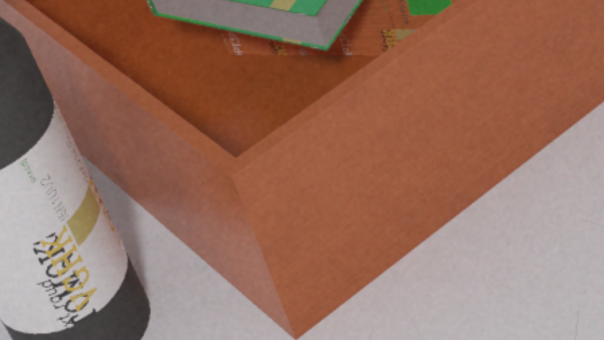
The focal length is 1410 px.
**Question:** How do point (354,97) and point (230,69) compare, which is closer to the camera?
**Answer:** It looks like point (354,97) is nearer.

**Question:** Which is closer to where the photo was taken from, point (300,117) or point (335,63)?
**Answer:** Pretty sure it's point (300,117).

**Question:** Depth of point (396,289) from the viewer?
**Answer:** The depth is 29.2 inches.

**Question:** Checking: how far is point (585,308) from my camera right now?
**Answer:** Approximately 27.7 inches.

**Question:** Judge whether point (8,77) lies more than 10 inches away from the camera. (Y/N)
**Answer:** Y

